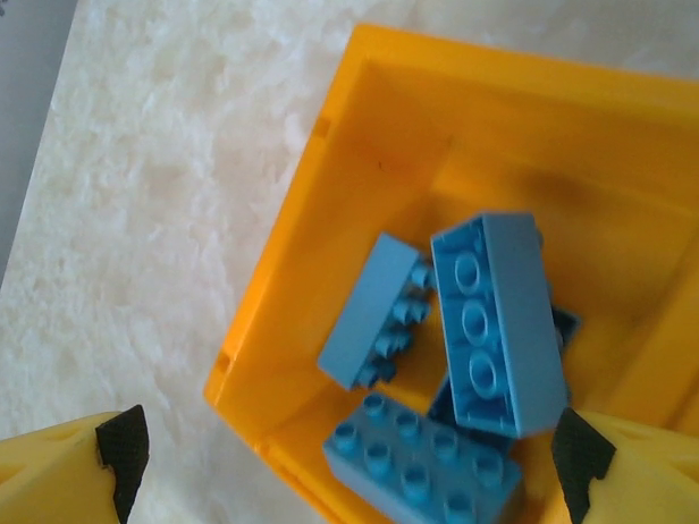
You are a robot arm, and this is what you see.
the blue legos at (x=498, y=318) camera range = 13 cm.
line length the spot at pixel (x=342, y=513) to the orange container at (x=283, y=262) = 10 cm.
the orange container at (x=283, y=262) distance from lens = 15 cm.
nearer item, the spot at pixel (x=641, y=127) vs the spot at pixel (x=342, y=513) = The spot at pixel (x=641, y=127).
the spot at pixel (x=120, y=500) range from camera = 8 cm.
the spot at pixel (x=120, y=500)–the blue legos at (x=498, y=318) distance = 11 cm.
the spot at pixel (x=649, y=305) vs the spot at pixel (x=228, y=19) farther = The spot at pixel (x=228, y=19).
the spot at pixel (x=200, y=310) depth value = 29 cm.
